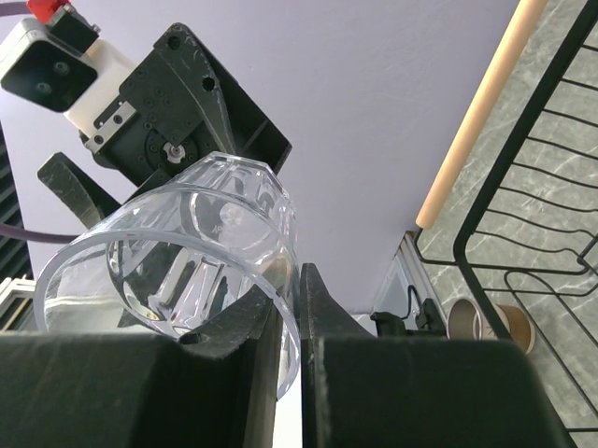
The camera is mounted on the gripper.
the spot at (18, 181) depth from viewpoint (cm) = 74.6
line length the spot at (87, 153) to the spot at (67, 203) (cm) = 57.2
the spot at (485, 77)-the spot at (87, 153) closer to camera = spot at (485, 77)
viewer distance to the spot at (305, 63) (cm) = 65.0
foreground pick, the spot at (505, 64) vs the spot at (67, 203) = spot at (67, 203)
the spot at (524, 336) depth estimate (cm) = 46.0
